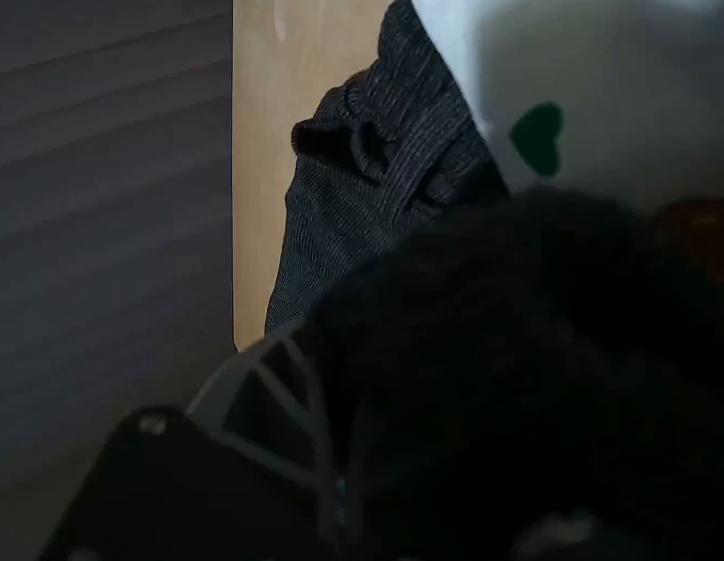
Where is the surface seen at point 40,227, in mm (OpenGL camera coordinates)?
(-615, 85, -964)

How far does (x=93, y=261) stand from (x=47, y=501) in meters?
1.37

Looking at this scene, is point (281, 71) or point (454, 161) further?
point (281, 71)

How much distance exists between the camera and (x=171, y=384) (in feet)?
6.43

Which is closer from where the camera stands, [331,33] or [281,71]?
[331,33]

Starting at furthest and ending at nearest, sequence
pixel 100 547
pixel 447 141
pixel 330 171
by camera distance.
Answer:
pixel 330 171 > pixel 447 141 > pixel 100 547

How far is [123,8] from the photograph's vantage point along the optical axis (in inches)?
27.96

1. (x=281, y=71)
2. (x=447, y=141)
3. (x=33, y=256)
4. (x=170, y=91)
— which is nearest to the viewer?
(x=447, y=141)

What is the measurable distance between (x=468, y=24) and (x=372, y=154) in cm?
8.4

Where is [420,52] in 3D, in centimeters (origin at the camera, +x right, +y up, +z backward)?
(1.6, 5.9, -13.4)

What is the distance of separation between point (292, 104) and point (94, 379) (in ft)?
5.27

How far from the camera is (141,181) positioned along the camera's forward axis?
102.9 cm

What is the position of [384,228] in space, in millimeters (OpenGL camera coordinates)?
(8, 16, -176)

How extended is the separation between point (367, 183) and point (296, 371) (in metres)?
0.09

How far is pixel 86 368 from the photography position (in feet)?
4.94

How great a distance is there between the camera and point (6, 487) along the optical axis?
6.197 feet

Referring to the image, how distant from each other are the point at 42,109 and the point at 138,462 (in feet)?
2.91

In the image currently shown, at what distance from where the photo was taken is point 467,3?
8.1cm

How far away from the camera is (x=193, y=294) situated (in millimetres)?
1526

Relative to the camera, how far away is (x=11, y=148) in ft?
2.58

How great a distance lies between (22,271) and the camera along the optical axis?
3.387 feet

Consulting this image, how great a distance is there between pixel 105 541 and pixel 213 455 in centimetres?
1.8

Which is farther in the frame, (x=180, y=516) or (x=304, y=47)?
(x=304, y=47)
